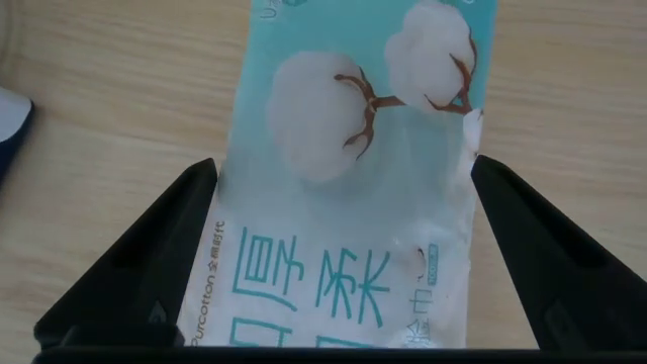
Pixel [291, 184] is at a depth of 118 millimeters.
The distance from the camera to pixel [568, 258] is 77 millimeters.
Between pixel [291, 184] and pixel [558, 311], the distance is 84 millimeters.
